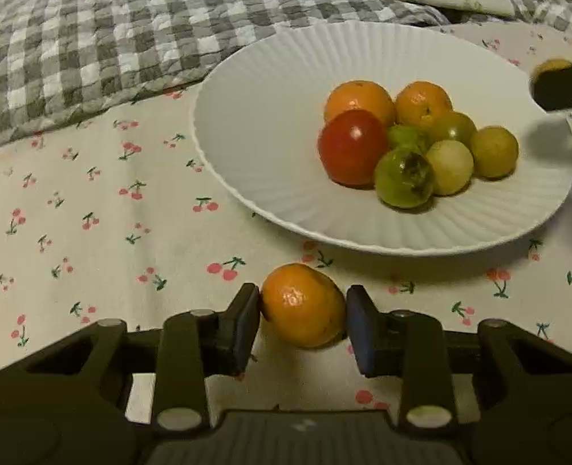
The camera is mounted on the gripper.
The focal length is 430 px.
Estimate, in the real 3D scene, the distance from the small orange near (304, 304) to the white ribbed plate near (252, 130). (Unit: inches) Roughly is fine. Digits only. 5
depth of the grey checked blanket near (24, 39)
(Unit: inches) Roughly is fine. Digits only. 11
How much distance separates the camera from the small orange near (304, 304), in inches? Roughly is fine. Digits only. 6
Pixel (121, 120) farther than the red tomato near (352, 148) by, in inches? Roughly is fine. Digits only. 3
